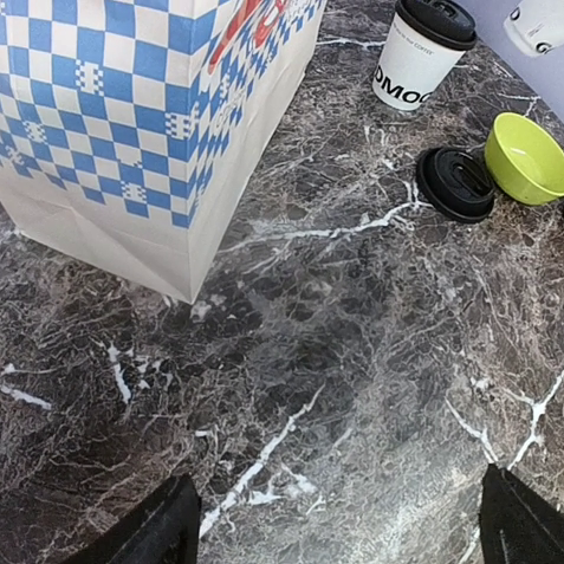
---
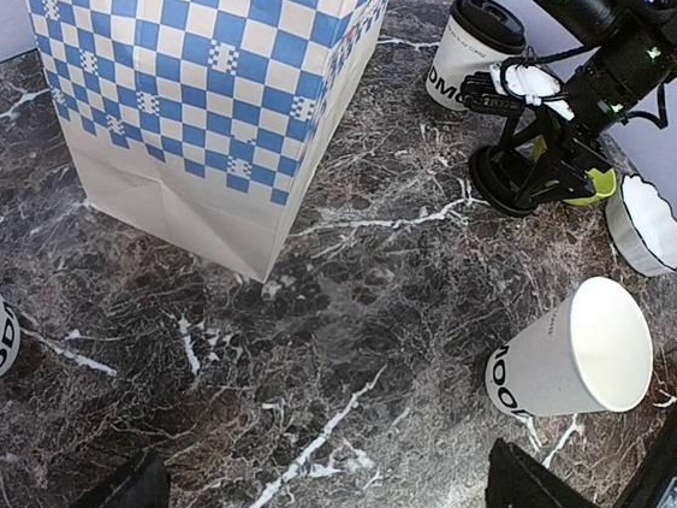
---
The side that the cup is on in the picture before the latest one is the right.
